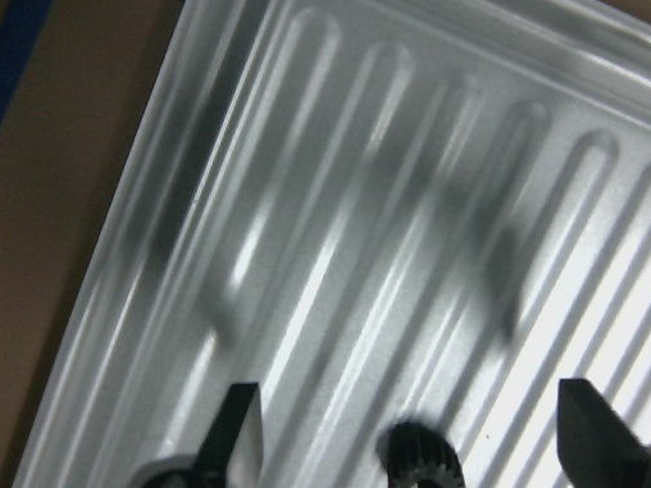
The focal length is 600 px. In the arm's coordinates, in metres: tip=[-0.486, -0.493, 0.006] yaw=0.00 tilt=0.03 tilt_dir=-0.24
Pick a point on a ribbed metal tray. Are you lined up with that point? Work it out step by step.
Ribbed metal tray: pixel (469, 188)
Going straight down, the gripper lands at: (402, 383)
Error right in the image ≈ 0.019 m
Error up in the image ≈ 0.056 m
Image right, in the arm's axes = (cos(yaw), sin(yaw)) = (cos(0.00), sin(0.00)) = (1.000, 0.000)
Image up, in the arm's axes = (-sin(yaw), cos(yaw)) = (0.000, 1.000)
Move = error right · image right + error up · image up = 0.019 · (1.000, 0.000) + 0.056 · (0.000, 1.000) = (0.019, 0.056) m
Target = tip + move = (-0.486, -0.493) + (0.019, 0.056) = (-0.467, -0.437) m
Length of the move = √(0.019² + 0.056²) = 0.059 m
Lined up (within 0.02 m)? 0.059 ≥ 0.02, so no
